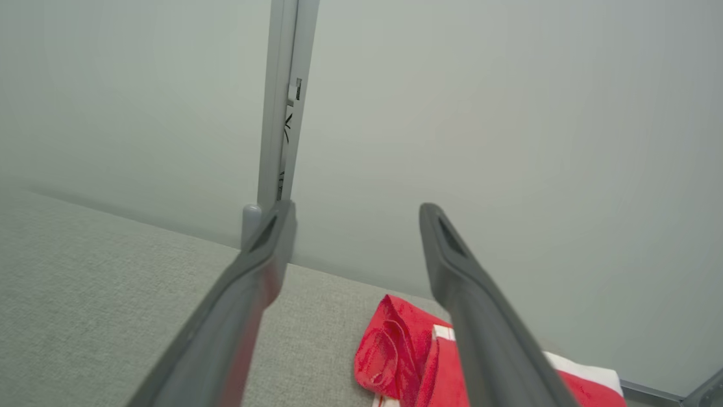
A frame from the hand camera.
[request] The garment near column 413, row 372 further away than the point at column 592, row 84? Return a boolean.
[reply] false
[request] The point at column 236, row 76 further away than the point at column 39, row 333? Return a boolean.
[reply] true
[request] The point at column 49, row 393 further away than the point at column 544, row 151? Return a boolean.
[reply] false
